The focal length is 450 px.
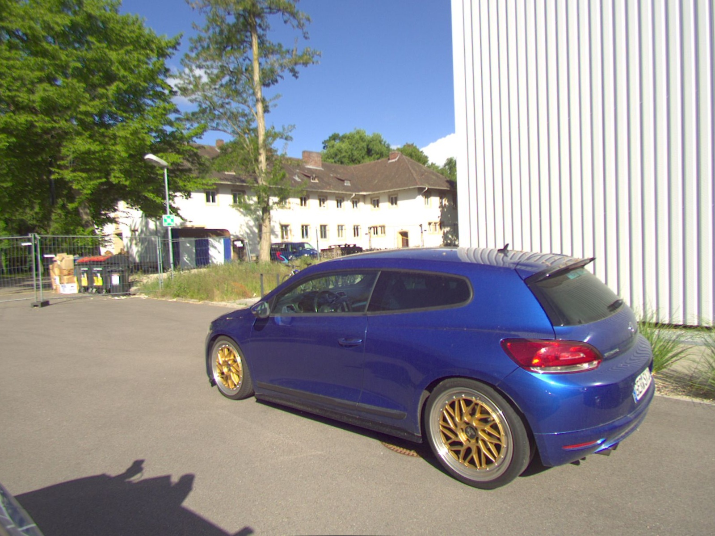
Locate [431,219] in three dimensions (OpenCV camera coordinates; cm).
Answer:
(844, -537, 5159)

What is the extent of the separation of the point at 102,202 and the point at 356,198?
118 feet

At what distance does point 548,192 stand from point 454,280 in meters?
4.75

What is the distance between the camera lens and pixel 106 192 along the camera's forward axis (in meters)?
22.8

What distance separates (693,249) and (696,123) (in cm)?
152

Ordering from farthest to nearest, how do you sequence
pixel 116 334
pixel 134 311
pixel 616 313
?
pixel 134 311 → pixel 116 334 → pixel 616 313

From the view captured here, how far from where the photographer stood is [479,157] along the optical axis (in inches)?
298

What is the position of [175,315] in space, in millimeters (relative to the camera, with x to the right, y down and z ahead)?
(-3990, 1005, 9656)

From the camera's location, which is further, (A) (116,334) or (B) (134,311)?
(B) (134,311)

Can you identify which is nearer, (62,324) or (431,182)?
(62,324)

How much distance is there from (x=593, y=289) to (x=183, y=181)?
78.8 feet

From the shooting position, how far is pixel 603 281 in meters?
2.79

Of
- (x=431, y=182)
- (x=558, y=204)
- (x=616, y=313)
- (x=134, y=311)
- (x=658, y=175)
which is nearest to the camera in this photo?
(x=616, y=313)

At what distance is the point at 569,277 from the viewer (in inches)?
104

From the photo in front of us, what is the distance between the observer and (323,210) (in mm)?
49817

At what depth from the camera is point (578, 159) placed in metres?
6.54

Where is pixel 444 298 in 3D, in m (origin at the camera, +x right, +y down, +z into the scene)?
(0.56, 0.19, 2.88)

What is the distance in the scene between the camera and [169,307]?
11.2m

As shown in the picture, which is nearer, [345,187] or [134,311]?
[134,311]

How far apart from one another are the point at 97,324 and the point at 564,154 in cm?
875

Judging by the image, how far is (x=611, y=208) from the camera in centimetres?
630

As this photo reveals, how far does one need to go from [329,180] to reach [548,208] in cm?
4721

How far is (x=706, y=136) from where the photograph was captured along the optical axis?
5605 mm
